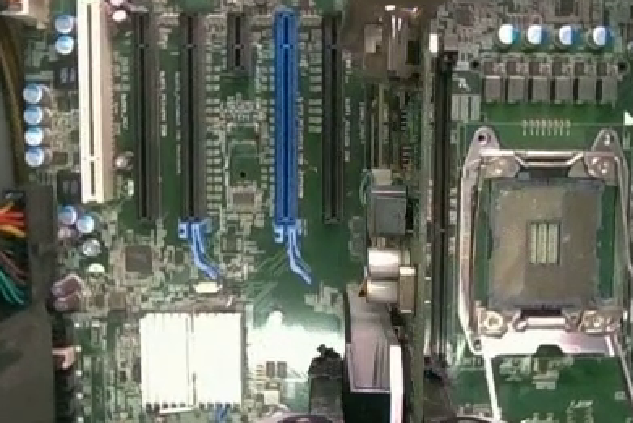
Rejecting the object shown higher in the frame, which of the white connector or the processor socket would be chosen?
the processor socket
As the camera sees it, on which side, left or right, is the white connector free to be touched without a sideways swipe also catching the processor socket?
left
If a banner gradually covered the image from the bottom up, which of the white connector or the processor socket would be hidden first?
the processor socket
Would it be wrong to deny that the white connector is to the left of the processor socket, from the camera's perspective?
yes
